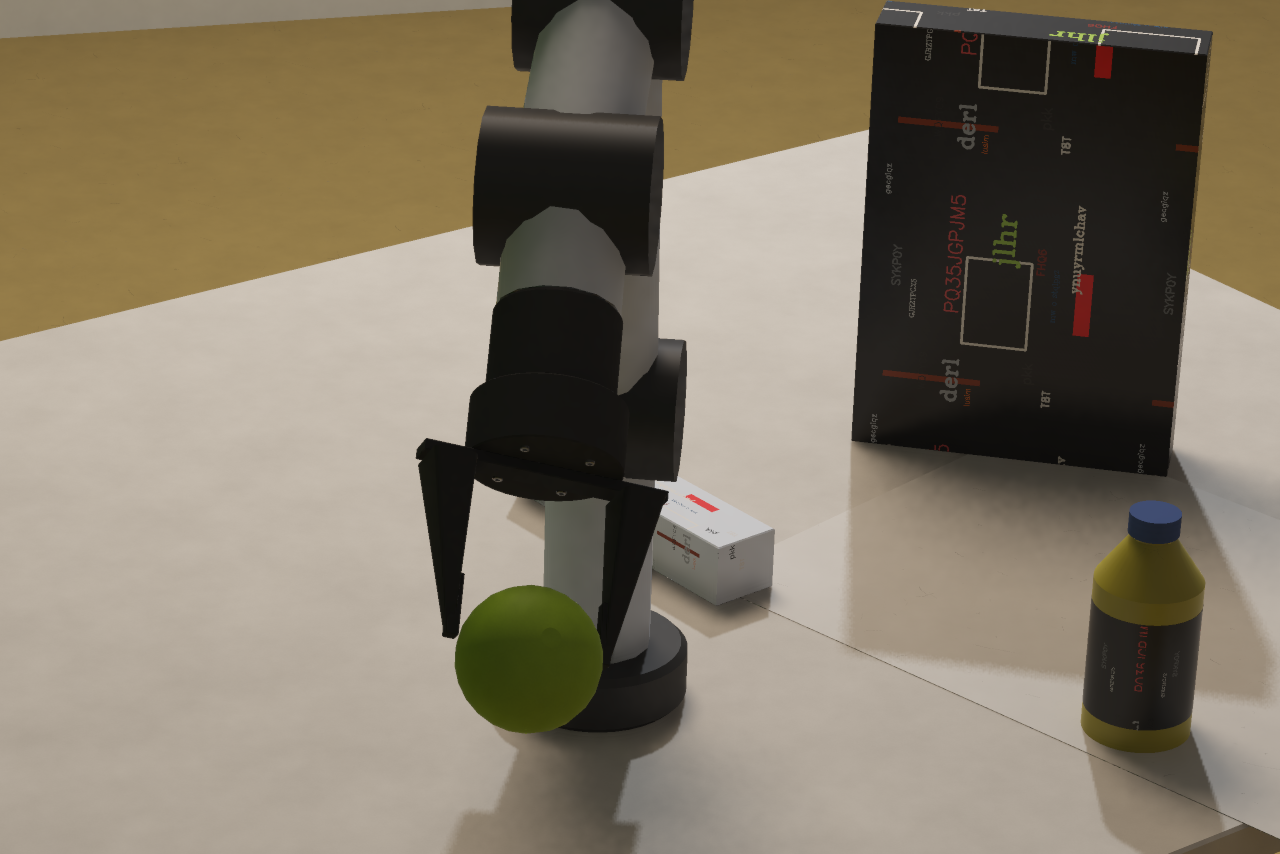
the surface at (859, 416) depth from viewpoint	2.60 meters.
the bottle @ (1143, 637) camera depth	2.20 meters.
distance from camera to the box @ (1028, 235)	2.52 meters.
